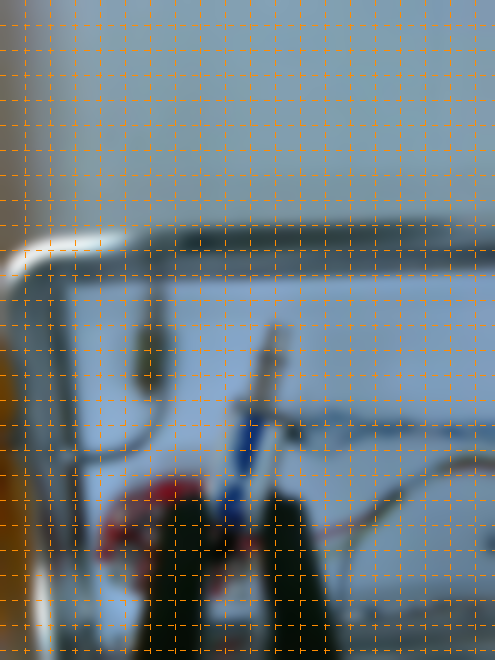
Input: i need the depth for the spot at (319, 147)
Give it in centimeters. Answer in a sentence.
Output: The distance from the camera to the spot at (319, 147) comes out to 21.5 cm.
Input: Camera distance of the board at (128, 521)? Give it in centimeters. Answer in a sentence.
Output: From the lens, the board at (128, 521) is about 22.0 cm away.
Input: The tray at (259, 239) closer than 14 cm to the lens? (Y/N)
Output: N
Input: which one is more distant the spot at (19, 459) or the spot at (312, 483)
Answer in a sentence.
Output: Of the spot at (19, 459) and the spot at (312, 483), the one sitting further away is the spot at (312, 483).
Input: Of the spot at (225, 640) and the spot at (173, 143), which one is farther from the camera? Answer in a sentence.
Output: Of the spot at (173, 143) and the spot at (225, 640), the one farther from the camera is the spot at (225, 640).
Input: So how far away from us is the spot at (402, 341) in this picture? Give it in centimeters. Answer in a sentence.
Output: The estimated depth of the spot at (402, 341) from the camera is 23.4 cm.
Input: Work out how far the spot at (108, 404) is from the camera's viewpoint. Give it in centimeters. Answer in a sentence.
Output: The distance between the lens and the spot at (108, 404) is 22.0 cm.
